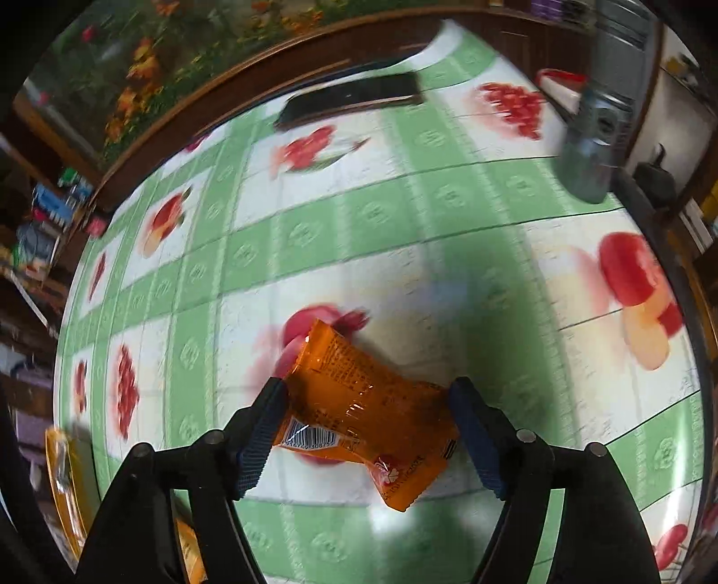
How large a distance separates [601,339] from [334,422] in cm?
14.4

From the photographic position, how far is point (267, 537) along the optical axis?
115 mm

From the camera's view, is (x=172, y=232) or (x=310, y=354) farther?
(x=172, y=232)

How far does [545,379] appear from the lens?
113 millimetres

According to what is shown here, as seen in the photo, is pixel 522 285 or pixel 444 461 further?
pixel 522 285

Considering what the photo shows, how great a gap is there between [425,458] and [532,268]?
11.3 centimetres

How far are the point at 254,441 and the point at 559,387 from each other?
0.446 feet

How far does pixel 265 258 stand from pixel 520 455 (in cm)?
18.3

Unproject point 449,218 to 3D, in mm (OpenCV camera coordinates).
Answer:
(51, -56, 157)

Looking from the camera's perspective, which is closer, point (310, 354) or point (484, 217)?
point (310, 354)

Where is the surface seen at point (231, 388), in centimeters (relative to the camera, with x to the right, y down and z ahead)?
(-8.4, 4.9, 15.3)

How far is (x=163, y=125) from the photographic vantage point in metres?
0.67

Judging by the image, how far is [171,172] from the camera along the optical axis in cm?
30.7

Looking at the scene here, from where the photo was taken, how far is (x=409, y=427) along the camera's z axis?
0.11 m

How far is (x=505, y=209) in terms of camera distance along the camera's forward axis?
150 mm

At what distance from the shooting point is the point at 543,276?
13.0cm

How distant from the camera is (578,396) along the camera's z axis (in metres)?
0.10
